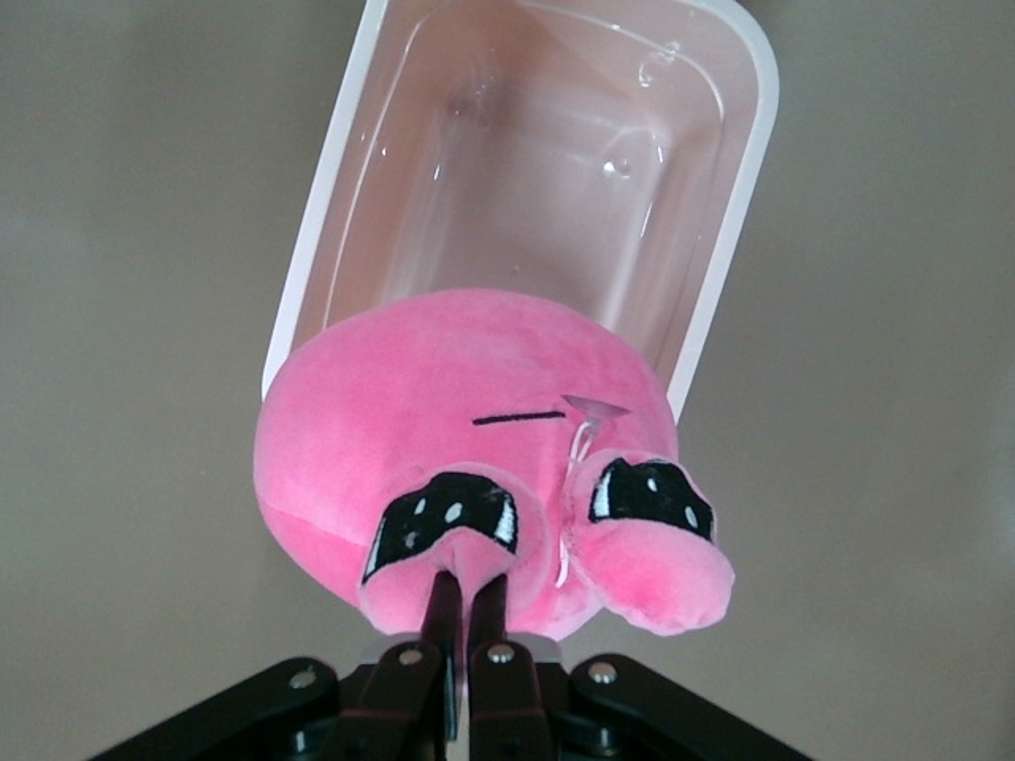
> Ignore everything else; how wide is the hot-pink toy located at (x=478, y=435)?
Looks like 0.142 m.
